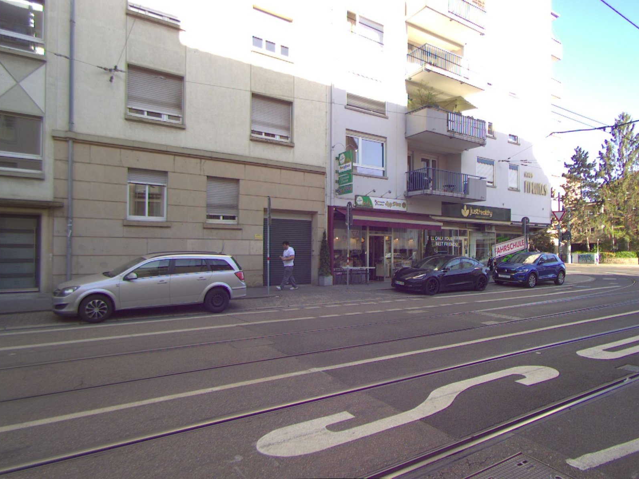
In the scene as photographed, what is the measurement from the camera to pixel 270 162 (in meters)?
15.4

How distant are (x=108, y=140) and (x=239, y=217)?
470 centimetres

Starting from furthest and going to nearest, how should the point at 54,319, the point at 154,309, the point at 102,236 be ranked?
the point at 102,236 > the point at 154,309 > the point at 54,319

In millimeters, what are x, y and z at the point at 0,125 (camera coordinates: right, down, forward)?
(-10585, -3645, 13778)

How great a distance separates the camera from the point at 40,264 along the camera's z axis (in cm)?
1183

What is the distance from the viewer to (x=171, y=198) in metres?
13.6

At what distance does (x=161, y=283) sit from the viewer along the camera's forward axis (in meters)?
9.77

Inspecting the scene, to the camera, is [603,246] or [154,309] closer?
[154,309]

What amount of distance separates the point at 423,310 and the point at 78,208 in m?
10.5

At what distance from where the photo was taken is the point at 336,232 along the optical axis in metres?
17.6

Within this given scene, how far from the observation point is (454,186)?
21338mm

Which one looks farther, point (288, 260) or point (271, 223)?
point (271, 223)

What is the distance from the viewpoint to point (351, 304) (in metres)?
10.9

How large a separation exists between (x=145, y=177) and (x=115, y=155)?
1071 mm

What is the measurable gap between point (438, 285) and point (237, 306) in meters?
7.88

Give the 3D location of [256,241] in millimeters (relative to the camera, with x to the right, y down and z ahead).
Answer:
(-2376, 86, 15127)

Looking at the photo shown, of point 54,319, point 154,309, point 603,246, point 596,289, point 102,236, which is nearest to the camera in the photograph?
point 54,319

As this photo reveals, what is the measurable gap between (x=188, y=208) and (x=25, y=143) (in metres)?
6.28

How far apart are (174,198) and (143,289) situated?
4.86 metres

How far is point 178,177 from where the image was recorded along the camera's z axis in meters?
13.7

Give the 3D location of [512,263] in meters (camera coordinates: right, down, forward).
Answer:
(8.84, 1.05, 17.49)

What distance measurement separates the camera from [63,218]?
39.8ft

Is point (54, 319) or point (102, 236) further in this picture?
point (102, 236)
